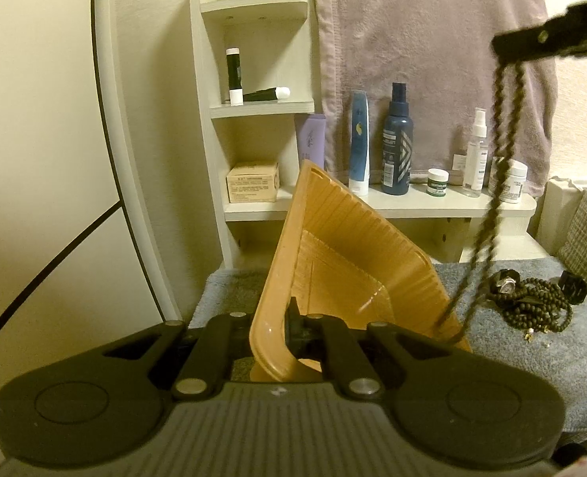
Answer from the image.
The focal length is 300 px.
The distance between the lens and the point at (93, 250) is 34.1 cm.
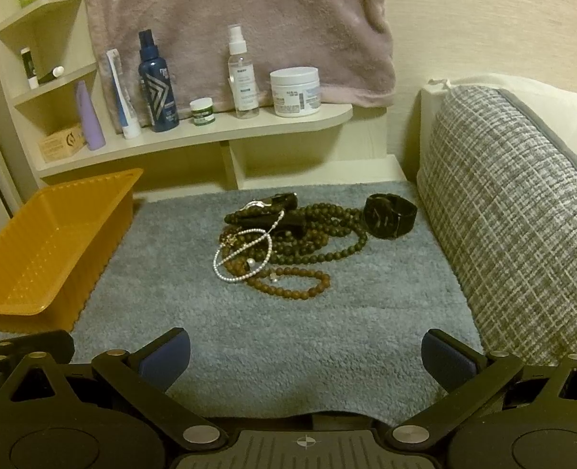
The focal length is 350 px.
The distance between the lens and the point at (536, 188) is 25.3 cm.
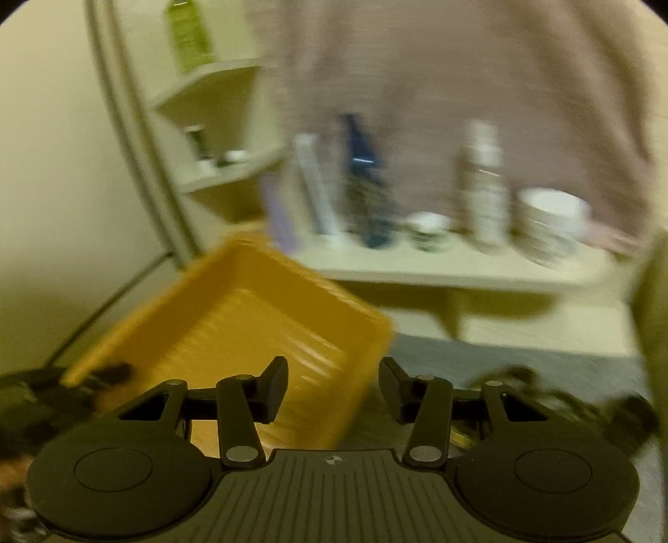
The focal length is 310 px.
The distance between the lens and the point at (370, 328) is 33.1 cm.
